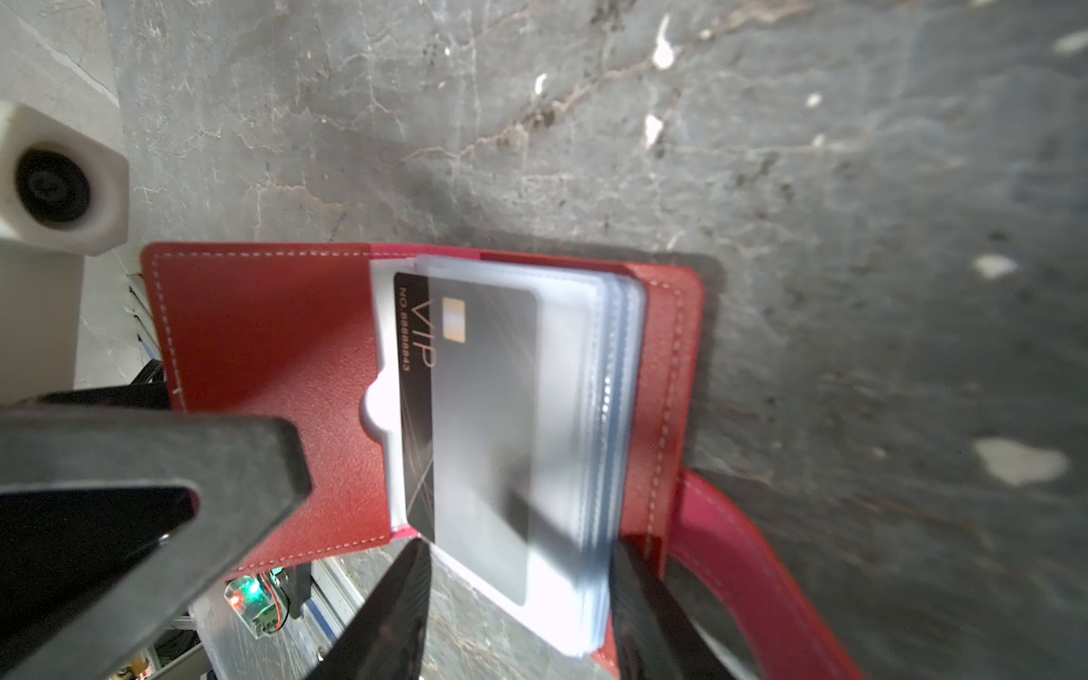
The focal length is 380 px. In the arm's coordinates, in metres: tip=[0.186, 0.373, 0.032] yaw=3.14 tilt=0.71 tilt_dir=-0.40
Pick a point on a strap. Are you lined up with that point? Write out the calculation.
Strap: pixel (715, 544)
Where the gripper would land if lowered vertically: (526, 550)
Gap right in the image: about 0.040 m
Gap up in the image: about 0.013 m
Image right, in the arm's axes = (cos(yaw), sin(yaw)) = (cos(3.14), sin(3.14)) = (-1.000, 0.002)
Image up, in the arm's axes = (-sin(yaw), cos(yaw)) = (-0.002, -1.000)
Move = gap right * image right + gap up * image up = 0.040 * (-1.000, 0.002) + 0.013 * (-0.002, -1.000) = (-0.040, -0.013) m
Goal = tip + move = (0.186, 0.373) + (-0.040, -0.013) = (0.146, 0.360) m
Length of the move = sqrt((-0.040)^2 + (-0.013)^2) = 0.042 m
Lined up (within 0.02 m)? 0.042 >= 0.02, so no
